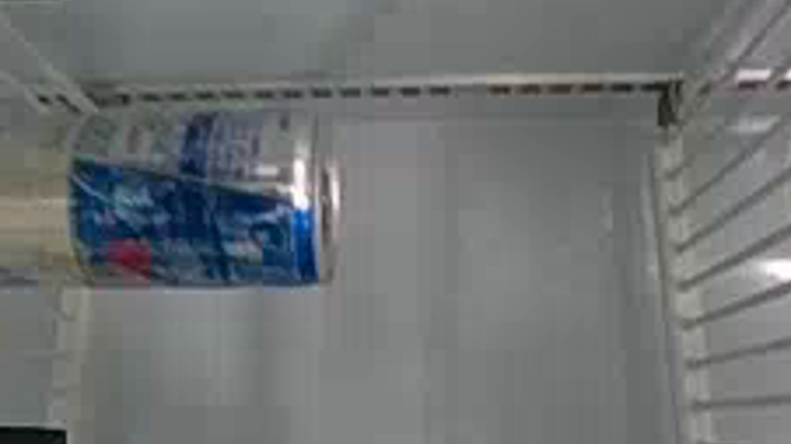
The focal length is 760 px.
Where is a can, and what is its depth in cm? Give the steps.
Pixel: (117, 201)
Endpoints: (101, 117), (101, 284)
Span in pixels = 284 - 117 = 167 px
Actual span ~ 4.8 cm
Distance from the camera = focal length * actual span / span in pixels = 760 * 4.8 / 167 = 21.8 cm
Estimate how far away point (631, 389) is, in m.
0.35
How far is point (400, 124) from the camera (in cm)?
38.3
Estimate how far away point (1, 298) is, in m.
0.35
